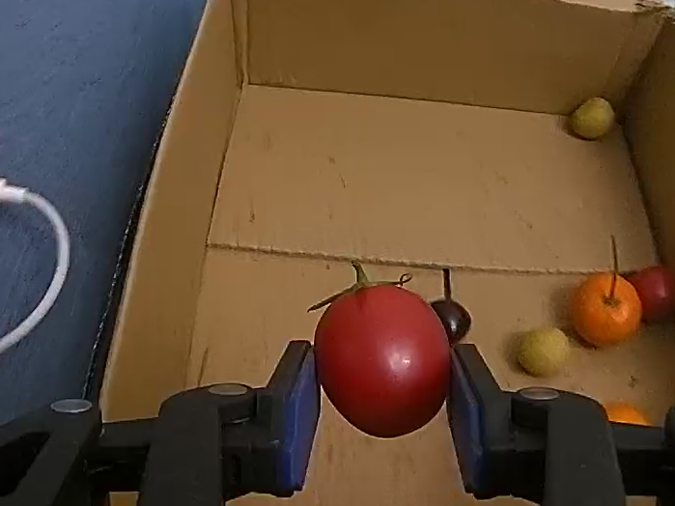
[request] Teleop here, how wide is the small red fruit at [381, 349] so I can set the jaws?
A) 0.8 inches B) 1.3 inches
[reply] B) 1.3 inches
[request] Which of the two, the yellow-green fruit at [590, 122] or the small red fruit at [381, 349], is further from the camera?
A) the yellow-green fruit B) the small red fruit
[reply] A) the yellow-green fruit
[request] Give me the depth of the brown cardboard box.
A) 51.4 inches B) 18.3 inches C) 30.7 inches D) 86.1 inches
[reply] B) 18.3 inches
